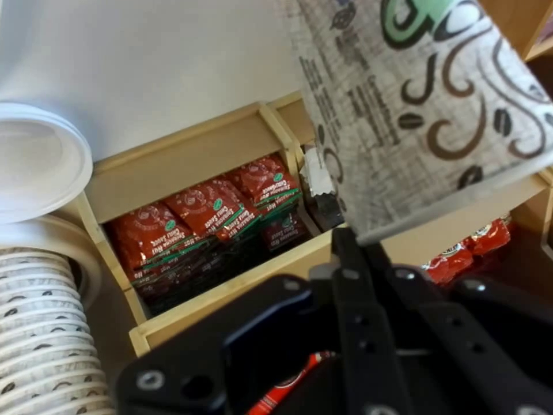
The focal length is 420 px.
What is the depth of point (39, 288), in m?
0.293
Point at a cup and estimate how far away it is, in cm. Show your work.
Pixel: (439, 123)
Edge pixels: (314, 126), (511, 48)
Span in the image = sqrt((511 - 314)**2 + (126 - 48)**2) = 212 px
Actual span ~ 6.3 cm
Depth = focal length * actual span / span in the image = 420 * 6.3 / 212 = 12.5 cm
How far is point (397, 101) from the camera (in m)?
0.126
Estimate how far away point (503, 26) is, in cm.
30.3
